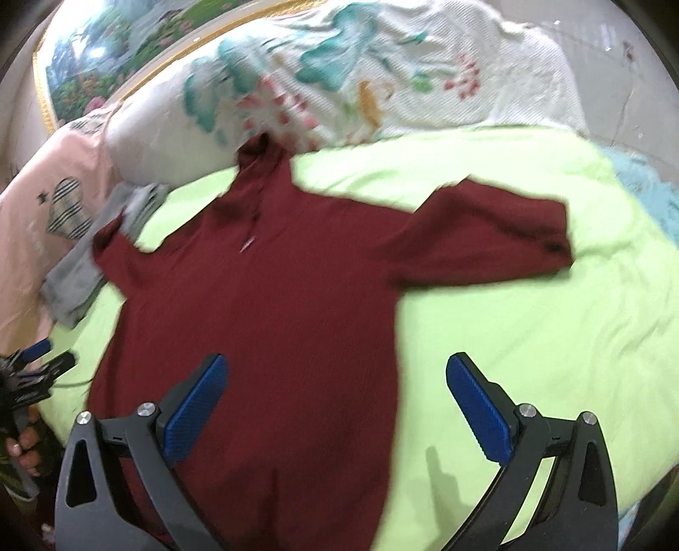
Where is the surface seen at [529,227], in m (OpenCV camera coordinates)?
(0.238, -0.065, 0.261)

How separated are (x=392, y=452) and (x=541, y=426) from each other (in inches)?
6.26

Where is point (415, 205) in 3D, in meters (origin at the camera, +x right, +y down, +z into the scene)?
(0.121, -0.117, 0.395)

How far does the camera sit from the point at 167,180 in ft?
2.058

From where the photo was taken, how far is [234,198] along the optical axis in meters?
0.489

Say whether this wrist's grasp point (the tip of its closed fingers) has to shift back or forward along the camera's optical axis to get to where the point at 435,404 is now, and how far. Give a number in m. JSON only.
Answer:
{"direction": "forward", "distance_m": 0.070}

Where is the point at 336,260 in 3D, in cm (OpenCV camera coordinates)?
(-0.4, -2.6, 35.3)

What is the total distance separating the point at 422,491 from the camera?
150 mm

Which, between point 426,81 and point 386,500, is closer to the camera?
point 386,500

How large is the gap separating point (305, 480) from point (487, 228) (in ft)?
1.126

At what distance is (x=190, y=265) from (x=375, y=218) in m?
0.342

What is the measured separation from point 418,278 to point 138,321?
46.9 cm

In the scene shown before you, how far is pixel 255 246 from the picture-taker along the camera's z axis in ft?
1.379

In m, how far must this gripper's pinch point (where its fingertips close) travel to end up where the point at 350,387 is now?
0.116

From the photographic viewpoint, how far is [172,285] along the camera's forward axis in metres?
0.414

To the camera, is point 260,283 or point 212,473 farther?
point 260,283

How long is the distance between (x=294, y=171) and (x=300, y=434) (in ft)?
1.723

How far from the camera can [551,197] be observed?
12.70 inches

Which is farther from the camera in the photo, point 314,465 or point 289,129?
point 289,129

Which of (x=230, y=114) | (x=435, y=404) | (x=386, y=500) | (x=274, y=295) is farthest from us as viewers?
(x=230, y=114)

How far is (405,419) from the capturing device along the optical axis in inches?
7.73

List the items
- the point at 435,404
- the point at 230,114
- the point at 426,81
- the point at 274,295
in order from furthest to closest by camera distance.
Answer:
the point at 230,114
the point at 426,81
the point at 274,295
the point at 435,404

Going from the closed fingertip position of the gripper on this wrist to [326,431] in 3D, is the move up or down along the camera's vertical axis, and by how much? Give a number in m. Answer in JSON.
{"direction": "down", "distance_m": 0.096}

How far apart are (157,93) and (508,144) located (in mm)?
932

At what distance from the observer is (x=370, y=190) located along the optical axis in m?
0.454

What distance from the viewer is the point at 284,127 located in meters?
0.528

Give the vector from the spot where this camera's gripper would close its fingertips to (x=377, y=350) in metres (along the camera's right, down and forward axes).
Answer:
(0.036, 0.031, 0.117)
